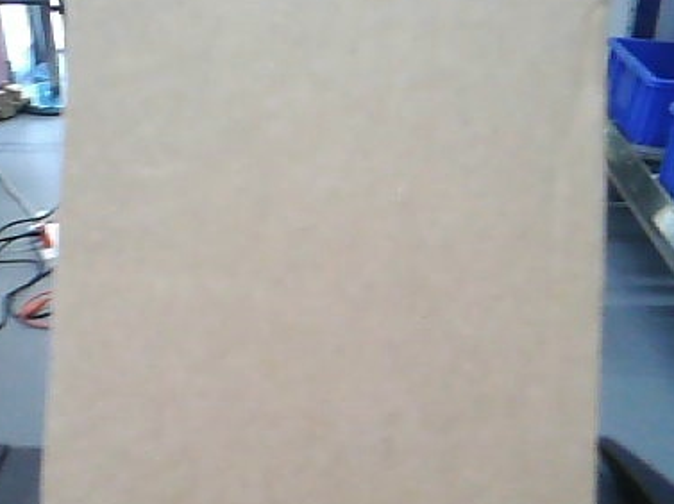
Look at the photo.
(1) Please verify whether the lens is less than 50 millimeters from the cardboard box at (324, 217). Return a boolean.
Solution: false
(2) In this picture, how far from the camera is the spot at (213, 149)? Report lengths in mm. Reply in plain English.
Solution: Looks like 76 millimeters.
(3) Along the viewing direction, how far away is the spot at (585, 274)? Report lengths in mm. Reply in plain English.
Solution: Looks like 77 millimeters.
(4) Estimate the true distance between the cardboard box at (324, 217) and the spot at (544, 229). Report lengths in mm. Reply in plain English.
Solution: Best guess: 19 millimeters.
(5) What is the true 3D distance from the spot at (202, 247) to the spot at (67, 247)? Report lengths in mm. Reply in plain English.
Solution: Just about 12 millimeters.
